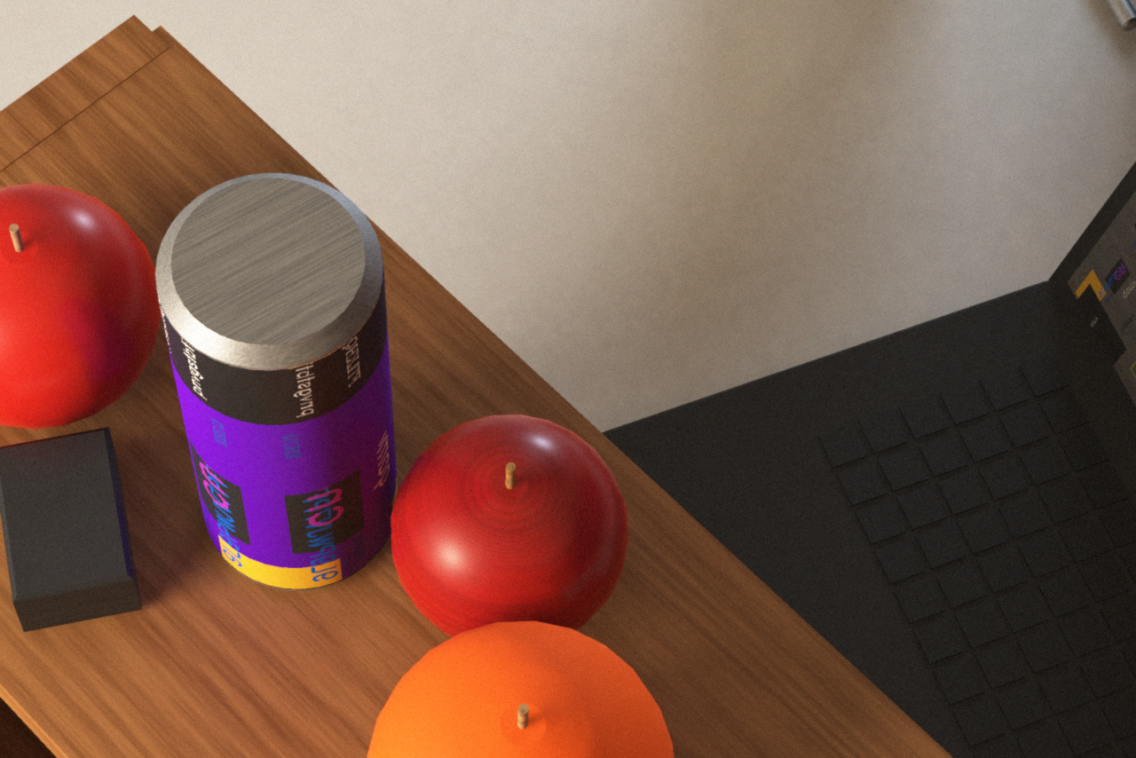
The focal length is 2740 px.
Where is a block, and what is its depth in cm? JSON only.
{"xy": [67, 530], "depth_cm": 72.4}
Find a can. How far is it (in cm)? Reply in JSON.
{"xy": [283, 375], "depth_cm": 63.0}
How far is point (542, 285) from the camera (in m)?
1.204
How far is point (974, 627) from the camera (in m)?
1.118
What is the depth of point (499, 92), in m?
1.251
